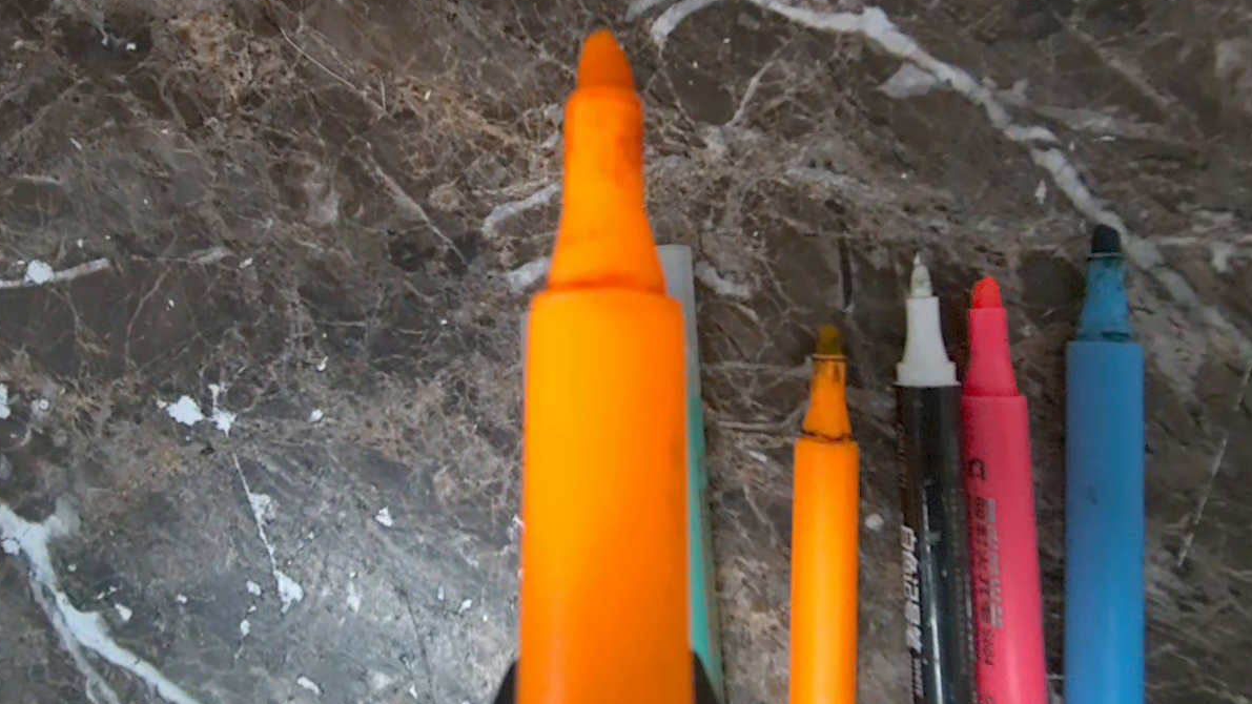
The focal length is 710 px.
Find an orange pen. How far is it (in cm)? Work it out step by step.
Position in the image: (601, 428)
Edges: (524, 478), (686, 478)
Size in the image = 686 - 524 = 162 px
Physical size: about 1.5 cm
Depth = focal length * physical size / size in the image = 710 * 1.5 / 162 = 6.6 cm
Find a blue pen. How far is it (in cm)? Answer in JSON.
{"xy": [1104, 539], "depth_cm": 15.9}
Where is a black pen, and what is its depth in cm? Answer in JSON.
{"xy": [934, 595], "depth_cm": 16.3}
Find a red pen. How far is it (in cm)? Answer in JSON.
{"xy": [1010, 571], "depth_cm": 16.1}
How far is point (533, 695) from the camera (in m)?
0.061
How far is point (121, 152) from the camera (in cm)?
21.4
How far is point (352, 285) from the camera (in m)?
0.201
